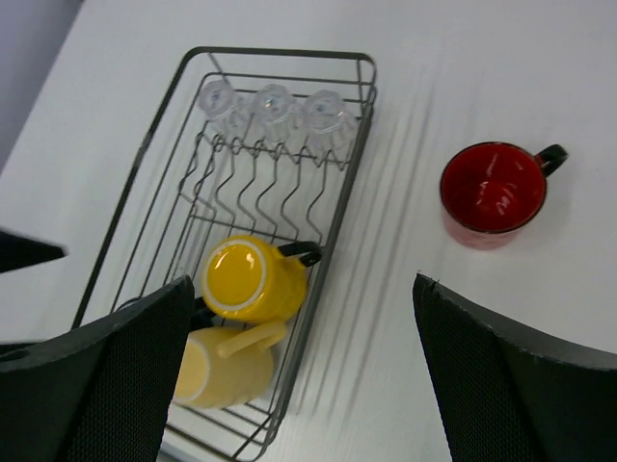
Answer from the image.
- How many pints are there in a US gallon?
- There are 8 pints in a US gallon.
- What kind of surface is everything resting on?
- A plain white surface
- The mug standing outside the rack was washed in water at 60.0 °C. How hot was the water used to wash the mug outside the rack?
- The water was at 60.0 °C.
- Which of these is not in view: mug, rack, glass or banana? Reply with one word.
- Banana
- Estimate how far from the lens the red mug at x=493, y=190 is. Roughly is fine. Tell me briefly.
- The distance between the lens and the red mug at x=493, y=190 is 0.40 m.
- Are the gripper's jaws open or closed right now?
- They are open
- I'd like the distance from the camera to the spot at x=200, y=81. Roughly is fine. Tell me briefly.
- From the viewpoint of this photo, the spot at x=200, y=81 is 0.60 m away.
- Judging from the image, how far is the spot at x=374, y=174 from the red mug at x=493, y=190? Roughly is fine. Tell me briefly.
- Between the spot at x=374, y=174 and the red mug at x=493, y=190, the distance is 0.13 m.
